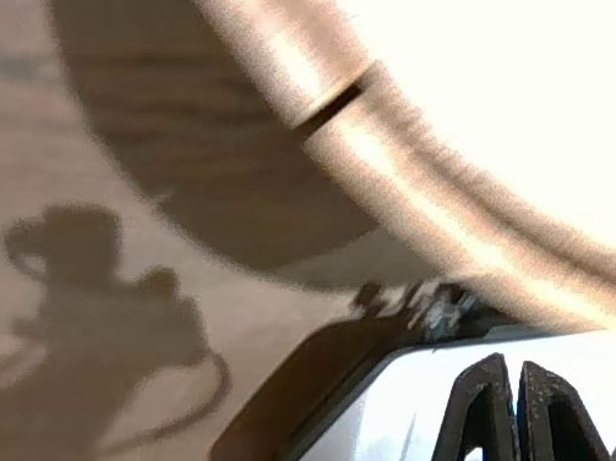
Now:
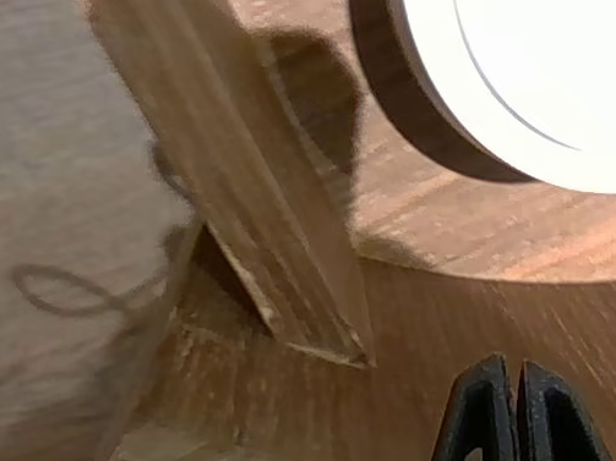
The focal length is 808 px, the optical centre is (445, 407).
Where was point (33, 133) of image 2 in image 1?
[114, 307]
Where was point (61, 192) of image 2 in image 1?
[117, 356]
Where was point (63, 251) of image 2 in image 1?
[97, 401]
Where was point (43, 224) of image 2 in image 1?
[90, 376]
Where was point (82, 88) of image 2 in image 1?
[168, 286]
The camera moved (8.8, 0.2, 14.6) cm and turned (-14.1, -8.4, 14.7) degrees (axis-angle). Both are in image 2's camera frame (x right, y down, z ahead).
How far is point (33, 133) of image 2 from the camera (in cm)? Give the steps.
Same point in image 1: (114, 307)
Lens distortion: small
Corrected for the turn = (114, 307) rotated by (14.1, 8.4, -14.7) degrees = (193, 182)
Parallax in x = 193 - 33 = 160 px
Pixels from centre = 193 - 445 = -252 px
Depth = (focal length * move right - pixels from centre * move ahead) / parallax = (808 * 8.8 - (-252) * 14.6) / 160 = (7110.4 - (-3679.2)) / 160 = 10789.6 / 160 = 67.4 cm
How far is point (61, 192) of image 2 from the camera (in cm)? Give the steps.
Same point in image 1: (117, 356)
Lens distortion: small
Corrected for the turn = (117, 356) rotated by (14.1, 8.4, -14.7) degrees = (212, 229)
Parallax in x = 212 - 61 = 151 px
Pixels from centre = 212 - 445 = -233 px
Depth = (focal length * move right - pixels from centre * move ahead) / parallax = (808 * 8.8 - (-233) * 14.6) / 151 = (7110.4 - (-3401.8)) / 151 = 10512.2 / 151 = 69.6 cm
